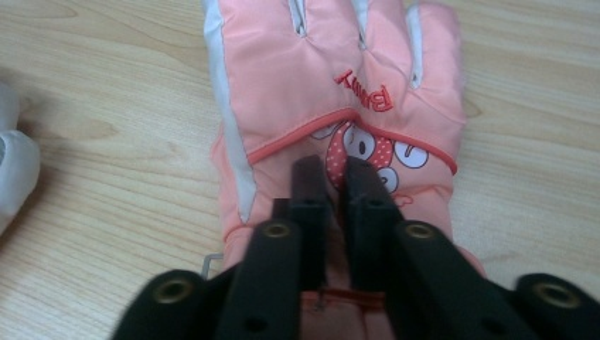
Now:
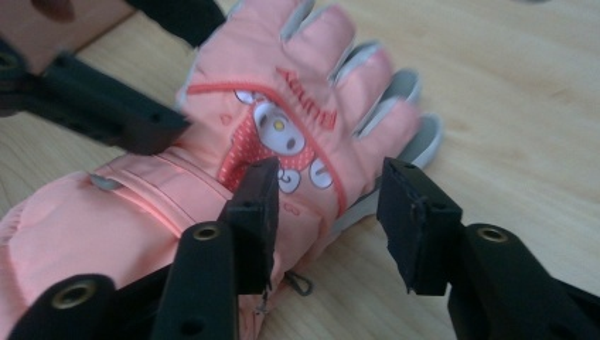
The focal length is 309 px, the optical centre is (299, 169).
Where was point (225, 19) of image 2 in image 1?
moved
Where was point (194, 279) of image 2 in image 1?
on the gripper
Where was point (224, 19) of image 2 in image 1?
moved
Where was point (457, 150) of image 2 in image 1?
[99, 167]
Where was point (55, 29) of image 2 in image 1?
out of view
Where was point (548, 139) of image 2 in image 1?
[214, 118]
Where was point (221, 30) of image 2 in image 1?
moved
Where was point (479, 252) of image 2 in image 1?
on the gripper
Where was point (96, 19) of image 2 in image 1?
out of view
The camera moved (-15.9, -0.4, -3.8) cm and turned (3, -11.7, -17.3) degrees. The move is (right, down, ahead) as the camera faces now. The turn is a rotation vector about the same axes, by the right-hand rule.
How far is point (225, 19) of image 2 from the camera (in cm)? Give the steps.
Match in image 1: it moved, so can't triangulate
Depth by eye ~ 14.1 cm
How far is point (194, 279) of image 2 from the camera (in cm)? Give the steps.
Match in image 1: it moves with the camera, so can't triangulate
Depth by eye ~ 5.3 cm
